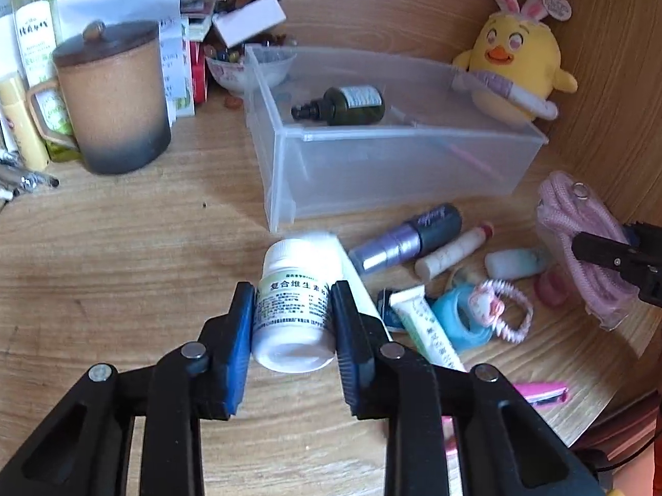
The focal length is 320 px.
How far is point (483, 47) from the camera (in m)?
0.356
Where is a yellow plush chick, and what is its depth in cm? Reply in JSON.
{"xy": [520, 70], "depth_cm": 30.8}
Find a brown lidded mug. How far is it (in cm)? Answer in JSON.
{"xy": [109, 96], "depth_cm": 18.4}
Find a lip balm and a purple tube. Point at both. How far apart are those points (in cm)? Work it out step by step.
Lip balm: at (453, 250), depth ≈ 19.5 cm
Purple tube: at (412, 234), depth ≈ 19.0 cm
Offset across the image ≈ 3.6 cm
Depth offset = 19.5 − 19.0 = 0.5 cm
Total distance = √(offset across the image² + depth offset²) = √(3.6² + 0.5²) = 3.6 cm
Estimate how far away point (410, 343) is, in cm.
16.0
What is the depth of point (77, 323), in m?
0.147
